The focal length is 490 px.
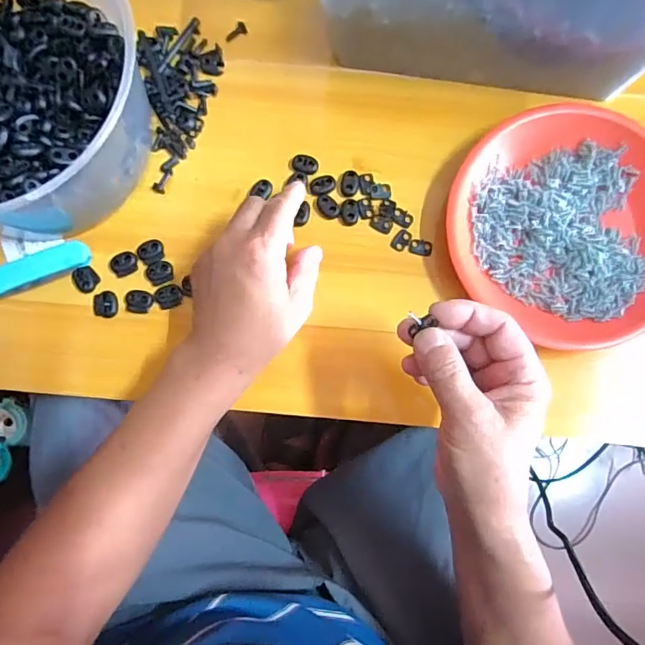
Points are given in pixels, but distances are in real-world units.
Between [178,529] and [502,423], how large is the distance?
318mm

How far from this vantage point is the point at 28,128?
40.6 cm

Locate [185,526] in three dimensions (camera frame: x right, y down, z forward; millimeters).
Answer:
(-127, 191, 439)

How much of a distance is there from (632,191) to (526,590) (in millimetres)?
331

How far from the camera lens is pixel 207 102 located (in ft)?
1.475

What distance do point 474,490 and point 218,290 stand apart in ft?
0.691

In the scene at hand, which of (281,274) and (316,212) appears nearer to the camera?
(281,274)

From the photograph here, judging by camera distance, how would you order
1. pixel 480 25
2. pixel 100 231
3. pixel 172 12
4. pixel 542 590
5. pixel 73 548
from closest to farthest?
1. pixel 542 590
2. pixel 73 548
3. pixel 480 25
4. pixel 100 231
5. pixel 172 12

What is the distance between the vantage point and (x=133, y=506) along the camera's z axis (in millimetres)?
322

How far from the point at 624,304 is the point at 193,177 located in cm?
36.8

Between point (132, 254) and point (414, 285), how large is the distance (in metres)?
0.234

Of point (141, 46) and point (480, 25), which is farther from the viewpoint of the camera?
point (141, 46)

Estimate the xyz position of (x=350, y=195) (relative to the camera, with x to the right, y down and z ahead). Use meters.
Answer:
(0.025, -0.102, 0.428)

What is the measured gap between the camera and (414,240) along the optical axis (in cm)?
41.8

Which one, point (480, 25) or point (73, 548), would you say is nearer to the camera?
point (73, 548)

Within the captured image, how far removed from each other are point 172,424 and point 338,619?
20.9cm

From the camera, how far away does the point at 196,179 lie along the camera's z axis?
437 mm

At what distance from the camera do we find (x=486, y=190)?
0.409 metres

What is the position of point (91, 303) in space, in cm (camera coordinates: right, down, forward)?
(-18.9, -1.1, 41.7)

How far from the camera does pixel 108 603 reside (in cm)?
32.1

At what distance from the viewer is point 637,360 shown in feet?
2.246

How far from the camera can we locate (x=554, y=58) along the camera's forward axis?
0.408m

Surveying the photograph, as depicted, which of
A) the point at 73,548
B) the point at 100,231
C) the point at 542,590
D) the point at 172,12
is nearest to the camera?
the point at 542,590
